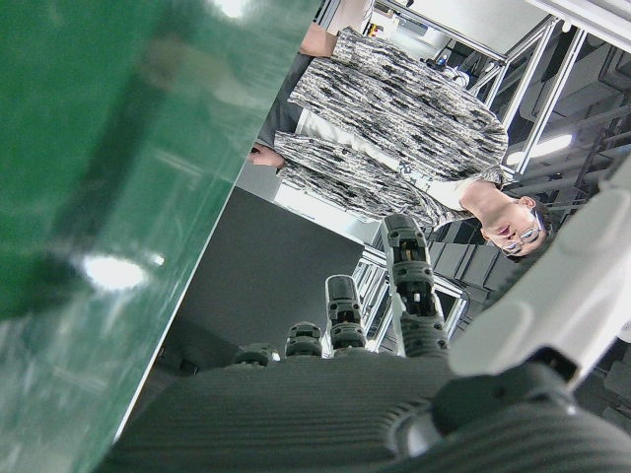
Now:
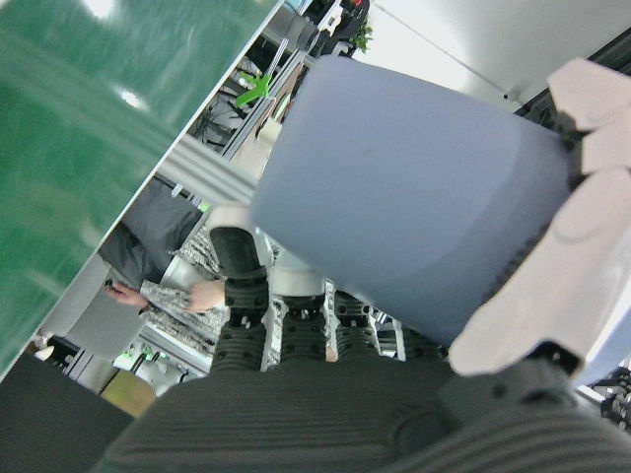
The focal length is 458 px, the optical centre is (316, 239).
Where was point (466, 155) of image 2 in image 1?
out of view
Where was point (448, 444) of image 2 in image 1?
on the gripper
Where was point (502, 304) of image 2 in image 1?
on the gripper
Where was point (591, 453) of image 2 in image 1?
on the gripper
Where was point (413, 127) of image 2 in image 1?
out of view
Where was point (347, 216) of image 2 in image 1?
out of view
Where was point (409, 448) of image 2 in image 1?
on the gripper
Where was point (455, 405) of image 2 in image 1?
on the gripper
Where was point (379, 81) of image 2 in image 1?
out of view
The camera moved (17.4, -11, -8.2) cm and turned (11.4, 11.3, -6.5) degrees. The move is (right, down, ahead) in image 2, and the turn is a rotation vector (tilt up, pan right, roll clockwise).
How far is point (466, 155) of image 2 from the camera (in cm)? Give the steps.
In image 1: out of view, so can't triangulate
Estimated depth: about 9.6 cm
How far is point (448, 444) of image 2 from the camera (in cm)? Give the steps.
In image 1: it moves with the camera, so can't triangulate
Estimated depth: about 6.7 cm
